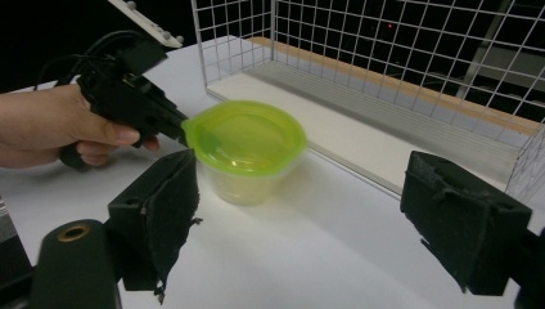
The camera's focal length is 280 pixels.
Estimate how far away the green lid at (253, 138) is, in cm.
26.1
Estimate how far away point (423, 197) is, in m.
0.085
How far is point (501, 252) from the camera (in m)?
0.065
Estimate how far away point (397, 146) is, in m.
0.326
